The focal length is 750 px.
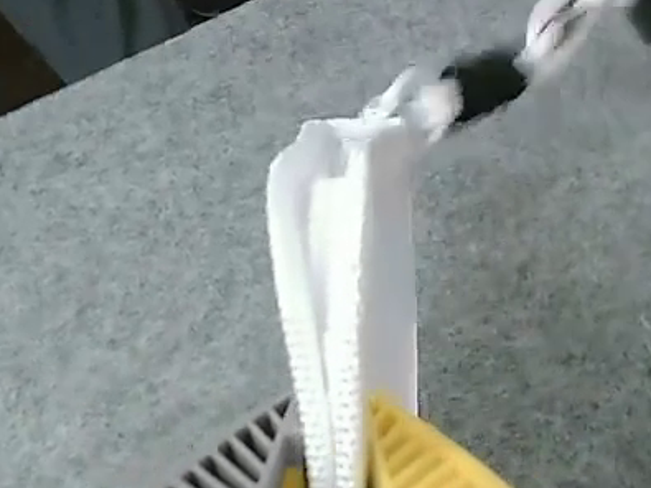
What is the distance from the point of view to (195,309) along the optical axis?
399mm

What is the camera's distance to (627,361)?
1.130 feet

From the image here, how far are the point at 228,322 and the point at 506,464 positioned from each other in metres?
0.16

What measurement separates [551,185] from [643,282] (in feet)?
0.25

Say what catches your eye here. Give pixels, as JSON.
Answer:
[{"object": "slider", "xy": [417, 103]}]

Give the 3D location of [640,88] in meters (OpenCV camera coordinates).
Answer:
(0.187, -0.092, 0.445)

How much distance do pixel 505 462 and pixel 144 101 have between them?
0.33 meters

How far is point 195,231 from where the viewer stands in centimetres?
43.1

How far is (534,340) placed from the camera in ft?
1.17

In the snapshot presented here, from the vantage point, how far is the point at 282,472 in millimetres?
106

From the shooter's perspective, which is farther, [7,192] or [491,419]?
[7,192]

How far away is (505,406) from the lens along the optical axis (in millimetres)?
340

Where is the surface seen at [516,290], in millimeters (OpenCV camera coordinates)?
(97, 24, 375)

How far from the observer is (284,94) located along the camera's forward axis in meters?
0.49

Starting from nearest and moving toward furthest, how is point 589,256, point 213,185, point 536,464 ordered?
point 536,464
point 589,256
point 213,185

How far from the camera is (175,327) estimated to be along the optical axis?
394 mm

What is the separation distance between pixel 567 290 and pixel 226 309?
17.6 cm

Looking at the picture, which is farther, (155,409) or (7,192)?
(7,192)
